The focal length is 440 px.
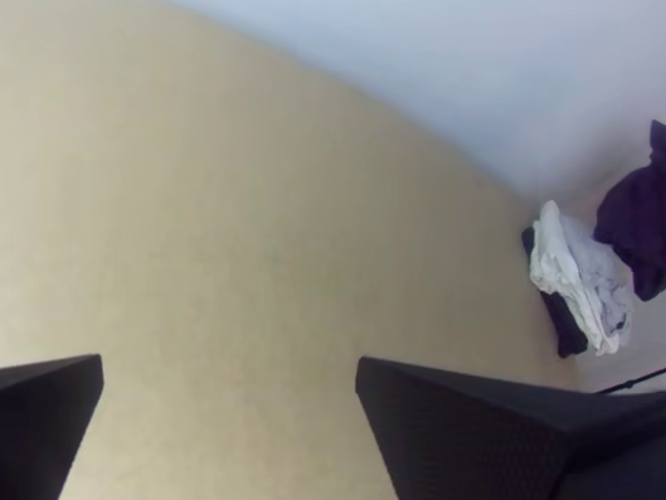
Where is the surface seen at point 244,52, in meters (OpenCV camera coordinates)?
(-0.096, -0.238, 0.476)

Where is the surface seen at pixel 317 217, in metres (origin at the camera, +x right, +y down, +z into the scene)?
(-0.015, -0.032, 0.429)

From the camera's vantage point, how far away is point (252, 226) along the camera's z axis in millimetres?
368

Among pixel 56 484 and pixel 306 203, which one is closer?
pixel 56 484

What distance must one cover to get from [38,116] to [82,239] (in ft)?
0.376

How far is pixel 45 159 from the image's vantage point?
262mm

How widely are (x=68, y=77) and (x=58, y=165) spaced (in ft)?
0.321

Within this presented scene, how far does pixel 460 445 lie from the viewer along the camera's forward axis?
73 mm

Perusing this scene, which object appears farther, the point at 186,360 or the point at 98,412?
the point at 186,360

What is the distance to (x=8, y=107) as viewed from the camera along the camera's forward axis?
253 mm

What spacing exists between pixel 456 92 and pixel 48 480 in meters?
0.828

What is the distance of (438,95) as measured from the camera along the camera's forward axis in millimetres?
762

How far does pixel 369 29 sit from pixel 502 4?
9.33 inches

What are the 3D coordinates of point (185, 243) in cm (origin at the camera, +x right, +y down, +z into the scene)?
(-11.1, -0.5, 31.6)

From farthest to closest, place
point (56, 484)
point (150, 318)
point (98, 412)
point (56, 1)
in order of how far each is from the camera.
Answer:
point (56, 1)
point (150, 318)
point (98, 412)
point (56, 484)

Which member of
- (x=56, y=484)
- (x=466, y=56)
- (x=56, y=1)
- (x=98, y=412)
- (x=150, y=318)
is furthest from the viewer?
(x=466, y=56)

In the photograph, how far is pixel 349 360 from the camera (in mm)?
379

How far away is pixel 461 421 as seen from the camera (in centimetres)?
7.3

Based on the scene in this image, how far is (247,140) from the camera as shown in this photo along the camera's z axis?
410 mm

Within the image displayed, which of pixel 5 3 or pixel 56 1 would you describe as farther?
pixel 56 1

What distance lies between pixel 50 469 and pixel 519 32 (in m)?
0.817

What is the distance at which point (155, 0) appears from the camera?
0.421 meters

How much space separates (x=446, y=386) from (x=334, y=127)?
1.563 feet
